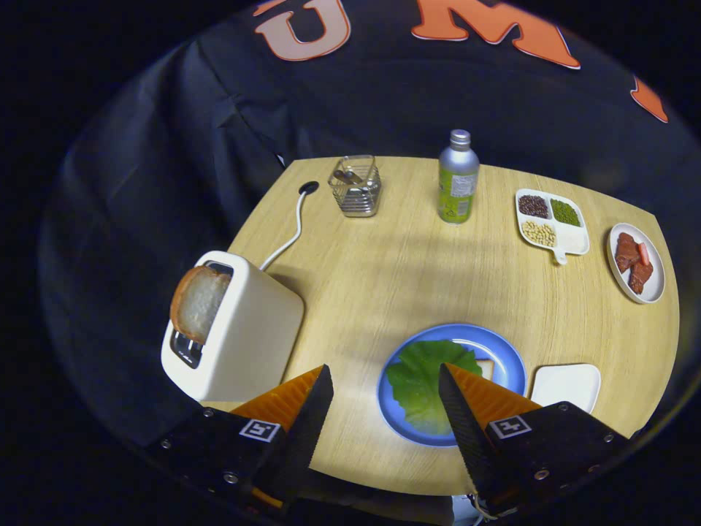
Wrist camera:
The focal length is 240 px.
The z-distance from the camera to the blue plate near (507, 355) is 249 mm.
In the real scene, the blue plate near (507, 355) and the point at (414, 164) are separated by 532 mm, point to point.
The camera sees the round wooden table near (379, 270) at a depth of 404 mm.
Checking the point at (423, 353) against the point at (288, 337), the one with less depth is the point at (423, 353).
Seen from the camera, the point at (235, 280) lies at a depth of 263 mm.
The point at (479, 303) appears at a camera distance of 320 mm.
